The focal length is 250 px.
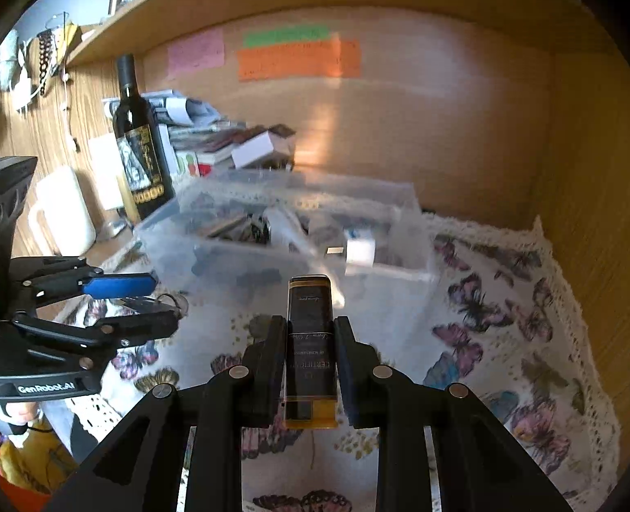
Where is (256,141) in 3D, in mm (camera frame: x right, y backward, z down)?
(-86, -342, -171)

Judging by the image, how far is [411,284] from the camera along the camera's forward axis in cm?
15.0

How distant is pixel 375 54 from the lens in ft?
0.892

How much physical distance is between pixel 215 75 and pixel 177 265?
37.1 cm

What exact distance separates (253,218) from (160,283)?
0.154 metres

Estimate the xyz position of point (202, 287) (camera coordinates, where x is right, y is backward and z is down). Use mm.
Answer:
(-105, -218, 29)

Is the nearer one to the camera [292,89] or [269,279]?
[269,279]

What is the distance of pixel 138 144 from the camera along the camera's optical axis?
26.4cm

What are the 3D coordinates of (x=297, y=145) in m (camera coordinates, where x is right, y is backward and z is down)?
(-0.028, -0.397, -0.188)

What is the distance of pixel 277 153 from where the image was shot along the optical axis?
36.0 cm

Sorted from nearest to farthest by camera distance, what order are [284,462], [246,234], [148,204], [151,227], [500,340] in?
[284,462] < [500,340] < [151,227] < [246,234] < [148,204]

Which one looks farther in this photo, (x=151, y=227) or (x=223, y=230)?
(x=223, y=230)

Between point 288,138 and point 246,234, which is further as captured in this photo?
point 288,138

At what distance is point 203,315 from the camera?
20.4 centimetres

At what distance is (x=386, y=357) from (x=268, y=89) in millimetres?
416

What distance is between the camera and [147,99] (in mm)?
258

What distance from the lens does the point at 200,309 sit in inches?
8.25

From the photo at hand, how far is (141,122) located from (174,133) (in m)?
0.063

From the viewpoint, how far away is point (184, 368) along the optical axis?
0.164 meters

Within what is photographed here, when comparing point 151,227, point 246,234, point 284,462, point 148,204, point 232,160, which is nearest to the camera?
point 284,462

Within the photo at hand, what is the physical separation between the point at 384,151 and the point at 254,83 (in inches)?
9.76

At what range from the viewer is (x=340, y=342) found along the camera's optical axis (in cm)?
9.5

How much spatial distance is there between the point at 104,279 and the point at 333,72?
0.385 meters
